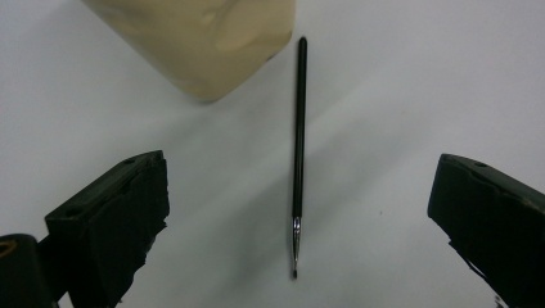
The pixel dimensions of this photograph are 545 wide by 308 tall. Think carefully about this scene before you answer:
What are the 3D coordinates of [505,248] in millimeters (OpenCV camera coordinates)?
(55, 22, 65)

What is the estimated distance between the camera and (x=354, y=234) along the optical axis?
0.165 metres

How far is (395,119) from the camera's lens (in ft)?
0.562

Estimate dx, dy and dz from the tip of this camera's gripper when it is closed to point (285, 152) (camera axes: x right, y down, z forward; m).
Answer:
(-0.001, -0.009, 0.060)

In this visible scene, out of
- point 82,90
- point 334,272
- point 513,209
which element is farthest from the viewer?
point 82,90

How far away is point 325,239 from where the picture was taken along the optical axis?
165 mm

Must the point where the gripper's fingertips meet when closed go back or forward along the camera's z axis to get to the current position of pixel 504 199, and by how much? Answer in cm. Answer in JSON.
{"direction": "back", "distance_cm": 4.9}

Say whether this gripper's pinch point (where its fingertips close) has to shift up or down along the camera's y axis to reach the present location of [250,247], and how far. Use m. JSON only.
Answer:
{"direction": "down", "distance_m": 0.048}

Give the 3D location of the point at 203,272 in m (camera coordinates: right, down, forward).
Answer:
(-0.041, 0.071, 0.167)

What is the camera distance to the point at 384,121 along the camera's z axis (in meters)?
0.172

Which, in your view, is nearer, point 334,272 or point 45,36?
point 334,272

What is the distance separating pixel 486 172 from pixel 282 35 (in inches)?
4.88

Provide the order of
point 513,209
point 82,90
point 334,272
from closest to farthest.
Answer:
point 513,209 → point 334,272 → point 82,90

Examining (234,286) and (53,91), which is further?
(53,91)

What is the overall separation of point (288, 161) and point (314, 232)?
0.046 m

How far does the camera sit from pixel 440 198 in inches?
3.31

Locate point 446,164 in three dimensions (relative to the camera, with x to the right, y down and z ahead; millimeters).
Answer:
(51, 3, 81)

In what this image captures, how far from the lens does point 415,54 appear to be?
0.176 meters

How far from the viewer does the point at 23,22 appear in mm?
197

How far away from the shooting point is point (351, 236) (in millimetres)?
165

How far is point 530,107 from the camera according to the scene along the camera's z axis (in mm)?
167

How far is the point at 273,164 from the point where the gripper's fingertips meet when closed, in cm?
6.0

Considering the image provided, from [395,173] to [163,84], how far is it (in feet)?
0.518

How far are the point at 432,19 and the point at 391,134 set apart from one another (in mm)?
80

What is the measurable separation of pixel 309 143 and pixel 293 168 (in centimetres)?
1.9

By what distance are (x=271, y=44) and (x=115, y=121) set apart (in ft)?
0.374

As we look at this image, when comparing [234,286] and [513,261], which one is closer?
[513,261]
